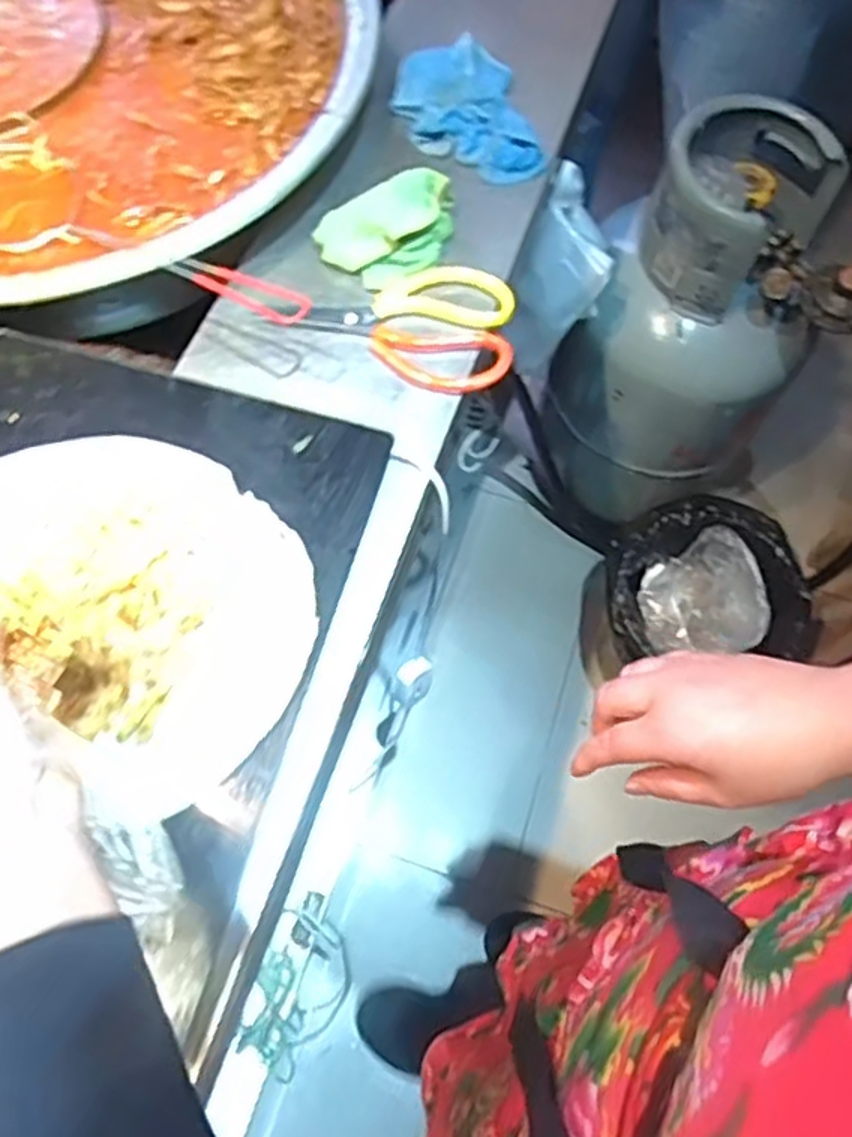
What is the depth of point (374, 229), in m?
0.662
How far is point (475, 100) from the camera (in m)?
0.732
